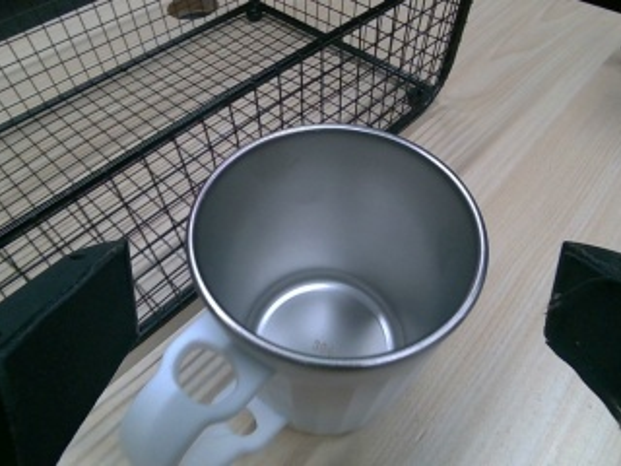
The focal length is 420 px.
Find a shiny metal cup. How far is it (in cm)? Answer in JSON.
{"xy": [338, 247], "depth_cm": 19.3}
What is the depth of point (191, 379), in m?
0.20
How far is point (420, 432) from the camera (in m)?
0.18
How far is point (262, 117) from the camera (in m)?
0.30
